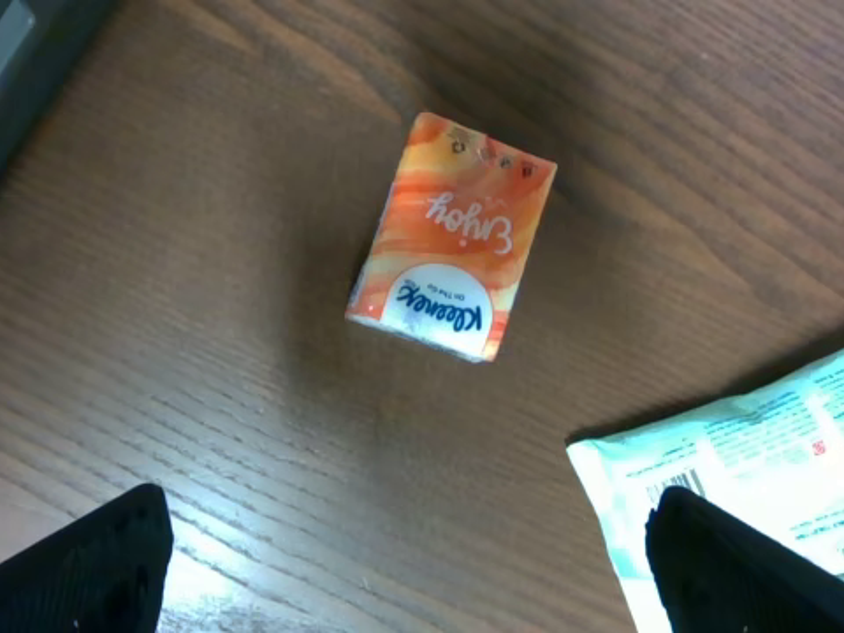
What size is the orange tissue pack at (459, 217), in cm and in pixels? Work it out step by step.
True size ≈ 7.4 cm
Edge pixels: (419, 339), (486, 137)
Size in the image = √((486 − 419)² + (339 − 137)²) = 213 px
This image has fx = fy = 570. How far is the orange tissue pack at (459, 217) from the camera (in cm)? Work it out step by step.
Depth = focal length × true size / size in the image = 570 × 7.4 / 213 = 19.8 cm
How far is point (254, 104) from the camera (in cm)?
21.4
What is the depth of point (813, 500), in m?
0.207
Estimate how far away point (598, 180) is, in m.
0.232
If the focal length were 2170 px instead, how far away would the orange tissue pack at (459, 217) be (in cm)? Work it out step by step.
Depth = focal length × true size / size in the image = 2170 × 7.4 / 213 = 75.4 cm
